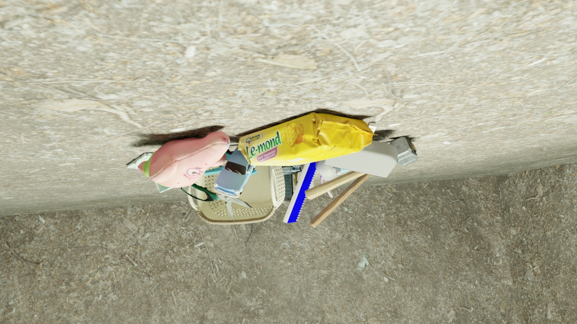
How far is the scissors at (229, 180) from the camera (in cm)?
101.4
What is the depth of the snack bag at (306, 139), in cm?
81.7
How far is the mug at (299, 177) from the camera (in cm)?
143.0
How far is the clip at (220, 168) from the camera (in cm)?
94.6
